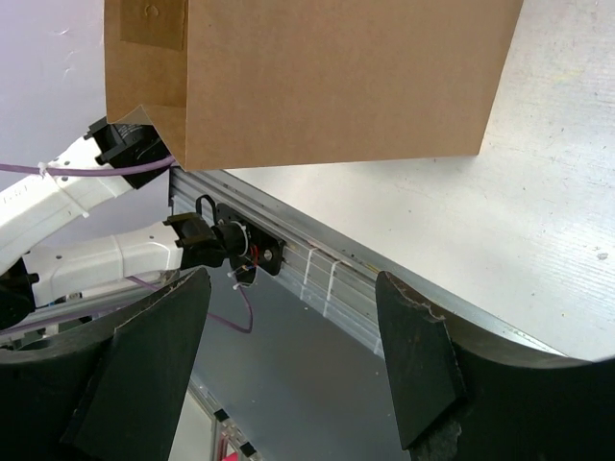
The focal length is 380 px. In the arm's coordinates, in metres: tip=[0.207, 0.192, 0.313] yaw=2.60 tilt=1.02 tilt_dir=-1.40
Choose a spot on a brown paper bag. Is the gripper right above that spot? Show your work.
Brown paper bag: at (265, 82)
Going straight down, the gripper lands at: (534, 214)
Error right in the image ≈ -0.048 m
Error up in the image ≈ 0.084 m
Image right, in the arm's axes = (cos(yaw), sin(yaw)) = (cos(2.60), sin(2.60)) = (-0.857, 0.516)
Image up, in the arm's axes = (-sin(yaw), cos(yaw)) = (-0.516, -0.857)
Move = error right × image right + error up × image up = -0.048 × (-0.857, 0.516) + 0.084 × (-0.516, -0.857) = (-0.002, -0.097) m
Target = tip + move = (0.207, 0.192) + (-0.002, -0.097) = (0.205, 0.095) m
Distance to move = √((-0.002)² + (-0.097)²) = 0.097 m
Lined up (within 0.02 m)? 0.097 ≥ 0.02, so no
